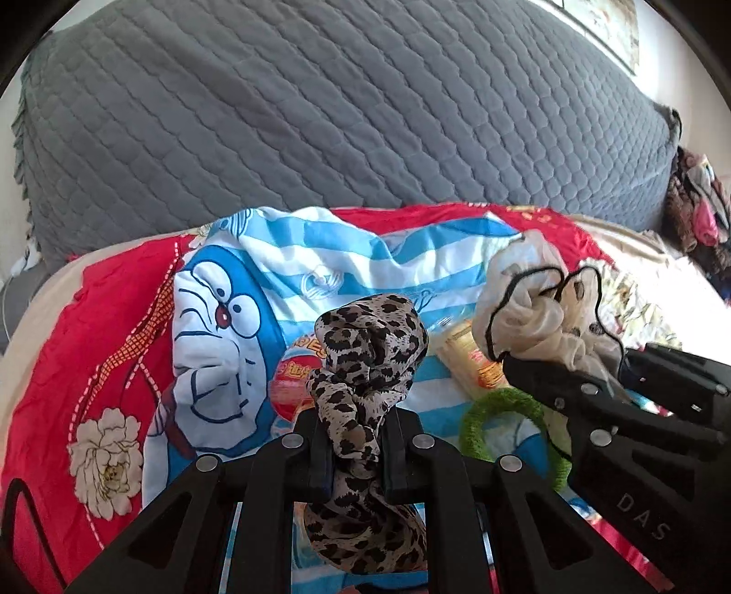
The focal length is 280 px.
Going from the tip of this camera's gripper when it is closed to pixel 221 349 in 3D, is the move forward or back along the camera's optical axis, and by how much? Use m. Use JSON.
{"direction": "forward", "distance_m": 0.026}

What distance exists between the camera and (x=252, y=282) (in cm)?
19.6

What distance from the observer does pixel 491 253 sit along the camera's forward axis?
205 millimetres

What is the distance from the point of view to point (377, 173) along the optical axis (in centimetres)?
41.5

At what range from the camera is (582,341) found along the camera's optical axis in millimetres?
83

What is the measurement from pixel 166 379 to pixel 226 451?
7.8 cm

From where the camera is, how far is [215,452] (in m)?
0.146

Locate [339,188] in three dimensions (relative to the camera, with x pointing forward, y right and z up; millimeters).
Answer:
(418, -35, 199)

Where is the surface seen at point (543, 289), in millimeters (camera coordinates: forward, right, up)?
(98, 74, 10)

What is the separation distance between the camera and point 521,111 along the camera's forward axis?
37.5 cm

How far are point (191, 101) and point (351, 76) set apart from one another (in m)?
0.244

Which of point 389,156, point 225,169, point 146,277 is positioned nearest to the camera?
point 146,277

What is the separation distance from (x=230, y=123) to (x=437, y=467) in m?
0.461

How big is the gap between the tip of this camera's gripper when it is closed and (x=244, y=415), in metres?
0.097

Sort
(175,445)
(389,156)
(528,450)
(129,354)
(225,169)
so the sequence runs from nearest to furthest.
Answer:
(175,445), (528,450), (129,354), (225,169), (389,156)

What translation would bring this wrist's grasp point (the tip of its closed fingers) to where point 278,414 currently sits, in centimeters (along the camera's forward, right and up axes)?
(2.4, -4.9, -2.5)

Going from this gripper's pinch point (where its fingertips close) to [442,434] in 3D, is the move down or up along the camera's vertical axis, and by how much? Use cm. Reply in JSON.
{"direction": "down", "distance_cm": 4.4}

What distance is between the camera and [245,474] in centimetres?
6.9

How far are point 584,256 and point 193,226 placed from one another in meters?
0.602

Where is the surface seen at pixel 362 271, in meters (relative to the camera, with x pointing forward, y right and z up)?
(0.217, 0.001, 0.032)

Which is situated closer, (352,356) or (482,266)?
(352,356)

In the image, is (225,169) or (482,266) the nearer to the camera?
(482,266)

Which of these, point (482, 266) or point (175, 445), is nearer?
point (175, 445)

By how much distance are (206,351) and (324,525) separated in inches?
4.70

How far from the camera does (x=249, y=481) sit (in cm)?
6.0

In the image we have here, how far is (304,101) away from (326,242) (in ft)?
0.952

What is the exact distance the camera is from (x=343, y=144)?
37.6 centimetres
